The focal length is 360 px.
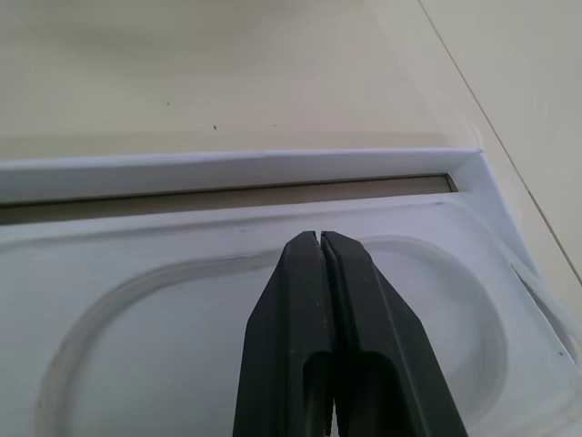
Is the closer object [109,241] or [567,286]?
[109,241]

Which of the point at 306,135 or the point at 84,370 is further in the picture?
the point at 306,135

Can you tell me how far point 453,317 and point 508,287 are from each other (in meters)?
0.029

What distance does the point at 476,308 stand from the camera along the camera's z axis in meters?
0.126

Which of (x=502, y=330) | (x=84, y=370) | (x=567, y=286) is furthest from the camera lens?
(x=567, y=286)

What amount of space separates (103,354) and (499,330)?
12.5cm

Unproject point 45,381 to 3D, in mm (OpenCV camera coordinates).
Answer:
(-56, 38, 82)

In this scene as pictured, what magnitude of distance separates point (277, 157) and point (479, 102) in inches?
6.62

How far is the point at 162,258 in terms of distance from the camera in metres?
0.099

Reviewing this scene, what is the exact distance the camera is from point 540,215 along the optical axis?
0.193 meters

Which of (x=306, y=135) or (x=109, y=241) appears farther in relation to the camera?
(x=306, y=135)

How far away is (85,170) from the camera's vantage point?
9.6 centimetres

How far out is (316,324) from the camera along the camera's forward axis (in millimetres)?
60

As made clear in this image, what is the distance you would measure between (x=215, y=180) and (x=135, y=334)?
0.049 meters

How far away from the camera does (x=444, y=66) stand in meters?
0.219

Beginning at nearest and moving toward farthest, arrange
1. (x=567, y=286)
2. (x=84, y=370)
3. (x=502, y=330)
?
(x=84, y=370) → (x=502, y=330) → (x=567, y=286)

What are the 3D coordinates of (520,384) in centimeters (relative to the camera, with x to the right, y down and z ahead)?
(7.8, 5.5, 11.8)

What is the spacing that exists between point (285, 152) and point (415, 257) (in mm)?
60

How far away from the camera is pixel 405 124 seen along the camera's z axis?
0.180 metres

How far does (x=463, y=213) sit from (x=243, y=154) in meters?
0.094

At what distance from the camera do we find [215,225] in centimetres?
10.8

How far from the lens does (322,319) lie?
6.2 centimetres

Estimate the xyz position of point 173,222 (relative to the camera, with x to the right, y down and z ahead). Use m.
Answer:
(-0.033, 0.001, 0.104)
